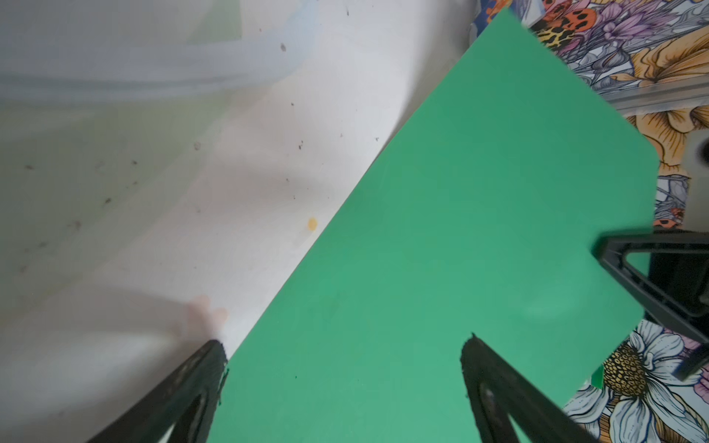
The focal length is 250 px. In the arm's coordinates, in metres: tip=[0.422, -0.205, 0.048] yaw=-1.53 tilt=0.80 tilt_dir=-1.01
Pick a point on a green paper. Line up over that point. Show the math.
Green paper: at (460, 230)
Going straight down, the gripper lands at: (295, 316)
Offset right in the picture ≈ 0.100 m
Offset up in the picture ≈ 0.034 m
Picture right, in the arm's axes = (cos(yaw), sin(yaw)) = (cos(-1.53), sin(-1.53)) = (0.041, -0.999)
Picture up, in the arm's axes = (-sin(yaw), cos(yaw)) = (0.999, 0.041)
Move = offset right × picture right + offset up × picture up = 0.100 × (0.041, -0.999) + 0.034 × (0.999, 0.041) = (0.038, -0.099) m
Target = tip + move = (0.422, -0.205) + (0.038, -0.099) = (0.460, -0.304) m
Distance to move = √(0.038² + (-0.099)²) = 0.106 m
Already lined up (within 0.02 m)? 0.106 ≥ 0.02, so no
